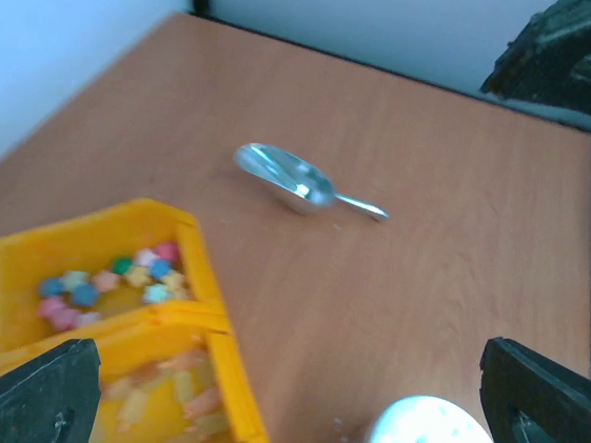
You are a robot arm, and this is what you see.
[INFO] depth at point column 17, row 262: 0.36m.
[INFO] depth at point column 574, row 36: 0.08m.
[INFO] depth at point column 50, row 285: 0.40m.
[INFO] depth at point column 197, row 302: 0.36m.
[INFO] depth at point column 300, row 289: 0.43m.
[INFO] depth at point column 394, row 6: 0.64m.
